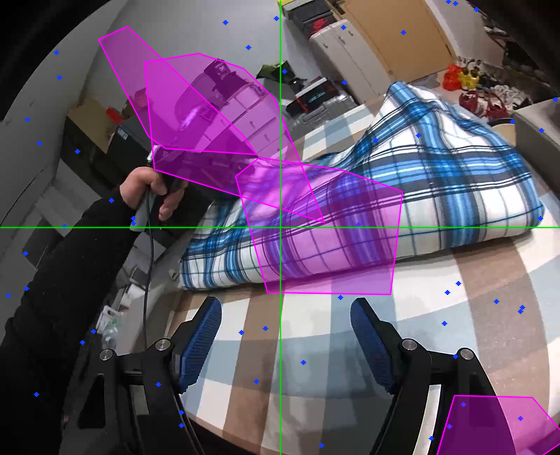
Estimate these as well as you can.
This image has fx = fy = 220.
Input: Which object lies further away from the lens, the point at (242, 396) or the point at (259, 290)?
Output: The point at (259, 290) is the more distant one.
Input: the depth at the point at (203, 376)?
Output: Looks like 217 millimeters.
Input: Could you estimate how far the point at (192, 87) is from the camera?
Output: The point at (192, 87) sits about 1362 millimeters away.
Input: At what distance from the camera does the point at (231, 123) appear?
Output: Roughly 1329 millimeters.
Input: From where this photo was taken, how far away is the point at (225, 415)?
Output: 160 millimeters, roughly.
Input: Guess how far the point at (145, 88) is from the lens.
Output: That's 1363 millimeters.
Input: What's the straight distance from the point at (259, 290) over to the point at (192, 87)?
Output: Roughly 1927 millimeters in a straight line.
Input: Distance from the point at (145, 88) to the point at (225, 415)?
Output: 2443 millimeters or so.
